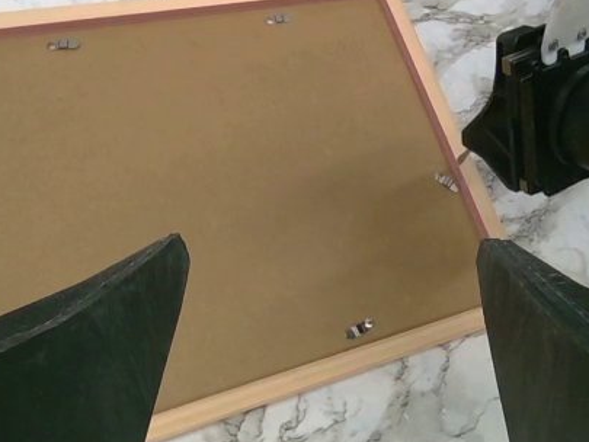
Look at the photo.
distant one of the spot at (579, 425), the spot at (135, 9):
the spot at (135, 9)
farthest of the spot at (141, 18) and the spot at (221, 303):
the spot at (141, 18)
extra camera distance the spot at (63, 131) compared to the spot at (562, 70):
15.4 cm
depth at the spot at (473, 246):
44.6 cm
